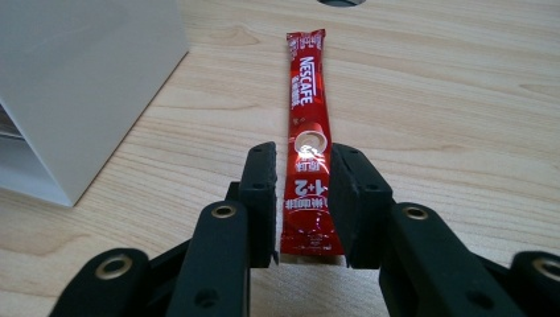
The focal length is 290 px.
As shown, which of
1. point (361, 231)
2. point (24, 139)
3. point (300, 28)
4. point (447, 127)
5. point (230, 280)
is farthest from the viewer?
point (300, 28)

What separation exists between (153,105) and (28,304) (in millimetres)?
110

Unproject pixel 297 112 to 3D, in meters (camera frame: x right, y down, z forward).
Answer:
(0.010, -0.025, 0.155)

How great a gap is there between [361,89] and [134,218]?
0.15 m

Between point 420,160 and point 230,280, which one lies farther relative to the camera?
point 420,160

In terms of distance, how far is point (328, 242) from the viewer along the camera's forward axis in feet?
0.38

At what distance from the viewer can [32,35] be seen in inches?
3.89

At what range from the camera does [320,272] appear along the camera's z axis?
0.12 m

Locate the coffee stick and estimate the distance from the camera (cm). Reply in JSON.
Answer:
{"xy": [305, 141], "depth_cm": 14.3}

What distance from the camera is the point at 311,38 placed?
19.0cm

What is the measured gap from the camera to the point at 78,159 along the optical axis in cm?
12.8

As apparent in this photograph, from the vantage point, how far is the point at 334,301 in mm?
110

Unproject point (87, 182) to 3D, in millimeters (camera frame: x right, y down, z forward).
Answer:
(-92, 11, 137)

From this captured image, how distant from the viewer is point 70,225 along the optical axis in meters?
0.13

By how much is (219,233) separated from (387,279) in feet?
0.15

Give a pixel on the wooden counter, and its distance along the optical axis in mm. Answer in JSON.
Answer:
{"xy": [462, 119], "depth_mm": 164}

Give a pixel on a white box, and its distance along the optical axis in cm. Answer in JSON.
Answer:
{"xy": [79, 79], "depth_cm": 12.1}

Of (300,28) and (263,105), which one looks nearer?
(263,105)

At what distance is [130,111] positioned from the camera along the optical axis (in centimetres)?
15.5

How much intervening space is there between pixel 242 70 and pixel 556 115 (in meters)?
0.19
